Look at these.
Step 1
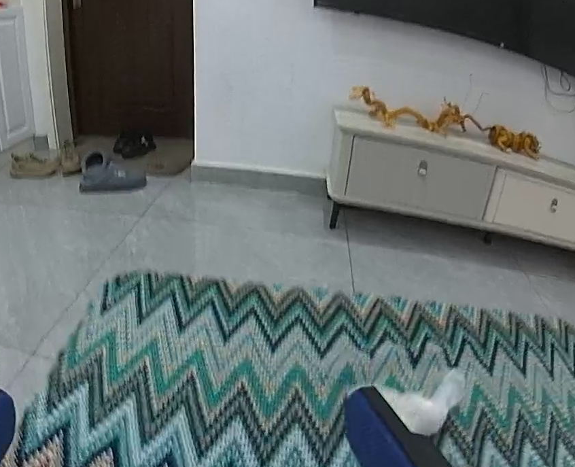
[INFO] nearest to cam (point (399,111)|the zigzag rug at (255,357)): the zigzag rug at (255,357)
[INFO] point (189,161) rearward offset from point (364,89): 58 cm
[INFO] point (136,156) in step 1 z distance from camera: 209 cm
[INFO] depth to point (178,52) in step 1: 216 cm
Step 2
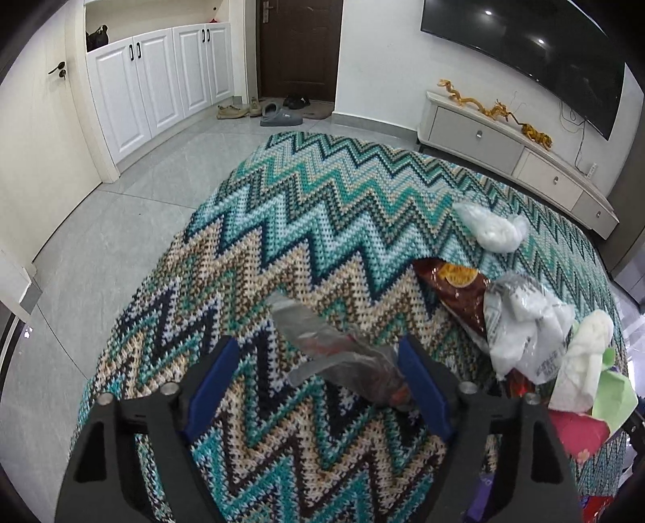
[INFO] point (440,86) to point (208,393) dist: 162 cm
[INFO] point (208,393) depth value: 7 cm
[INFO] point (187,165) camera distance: 116 cm
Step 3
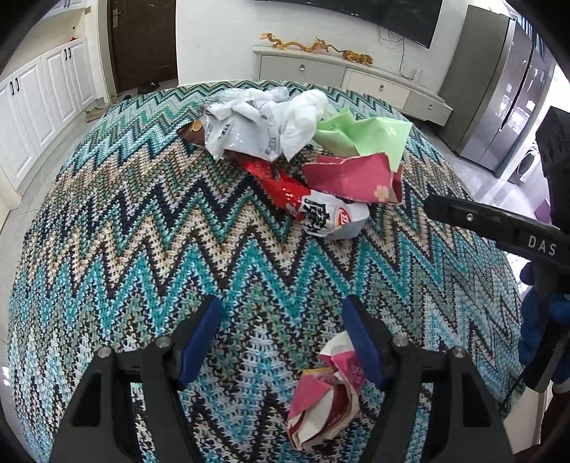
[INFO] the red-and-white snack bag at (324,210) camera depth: 14 cm
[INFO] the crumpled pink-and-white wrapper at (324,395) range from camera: 8 cm
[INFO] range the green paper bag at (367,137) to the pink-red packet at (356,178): 3 cm
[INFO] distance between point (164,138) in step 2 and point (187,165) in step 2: 61 cm
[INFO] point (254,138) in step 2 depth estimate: 136 cm
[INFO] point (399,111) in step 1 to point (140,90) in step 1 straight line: 152 cm
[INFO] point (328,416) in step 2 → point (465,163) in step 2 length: 165 cm
